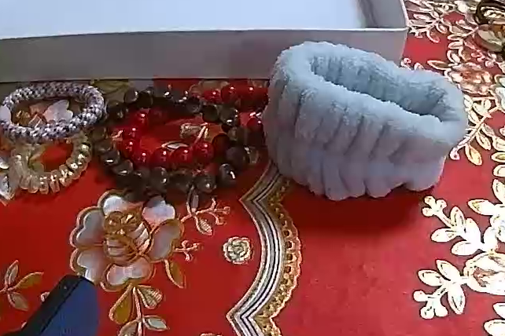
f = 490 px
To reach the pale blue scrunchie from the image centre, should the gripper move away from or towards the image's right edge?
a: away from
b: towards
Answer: b: towards
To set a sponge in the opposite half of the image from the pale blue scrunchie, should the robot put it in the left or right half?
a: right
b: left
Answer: b: left
